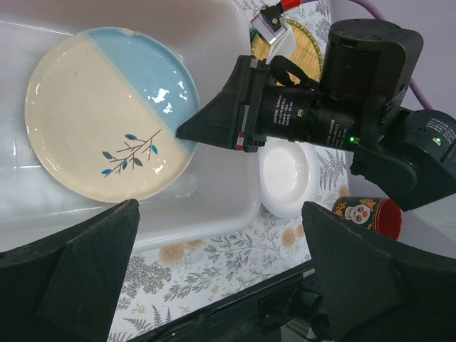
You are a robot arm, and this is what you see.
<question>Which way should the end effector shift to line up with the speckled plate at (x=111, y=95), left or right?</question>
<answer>left</answer>
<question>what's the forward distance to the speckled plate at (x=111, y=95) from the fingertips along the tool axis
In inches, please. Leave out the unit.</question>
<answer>8.2</answer>
